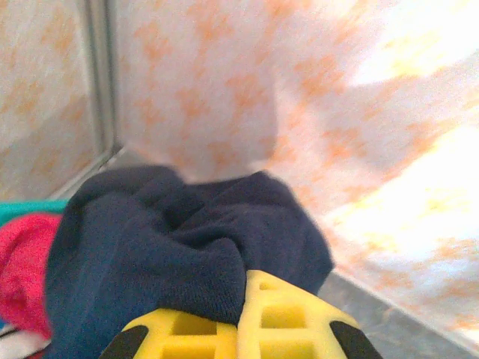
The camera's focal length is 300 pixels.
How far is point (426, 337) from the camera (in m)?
0.49
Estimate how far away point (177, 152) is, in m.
0.52
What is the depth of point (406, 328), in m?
0.49
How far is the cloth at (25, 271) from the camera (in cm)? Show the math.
True span ≈ 12.2 cm
Opposite edges: (21, 329), (31, 214)
Span in the image = √((31 - 21)² + (329 - 214)²) = 115 px
Distance = focal length × true span / span in the image = 300 × 12.2 / 115 = 31.8 cm
